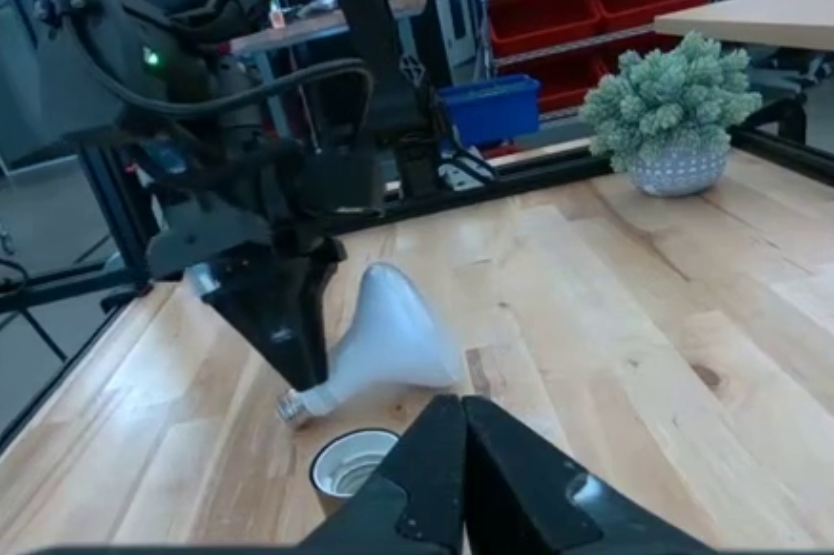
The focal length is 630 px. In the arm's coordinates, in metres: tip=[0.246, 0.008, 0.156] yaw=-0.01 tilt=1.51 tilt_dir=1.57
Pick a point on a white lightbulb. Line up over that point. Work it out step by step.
White lightbulb: at (396, 349)
Where the gripper would land: below the image
Offset right in the image ≈ -0.042 m
Offset up in the image ≈ 0.248 m
Image right, in the arm's axes = (cos(yaw), sin(yaw)) = (cos(-0.01), sin(-0.01)) = (1.000, -0.010)
Image up, in the arm's axes = (-sin(yaw), cos(yaw)) = (0.010, 1.000)
Move = offset right × image right + offset up × image up = -0.042 × (1.000, -0.010) + 0.248 × (0.010, 1.000) = (-0.040, 0.248) m
New position = tip + move = (0.246, 0.008) + (-0.040, 0.248) = (0.206, 0.256) m
Distance to move = √((-0.040)² + 0.248²) = 0.251 m
Lined up before moving (within 0.02 m)? 0.251 ≥ 0.02, so no
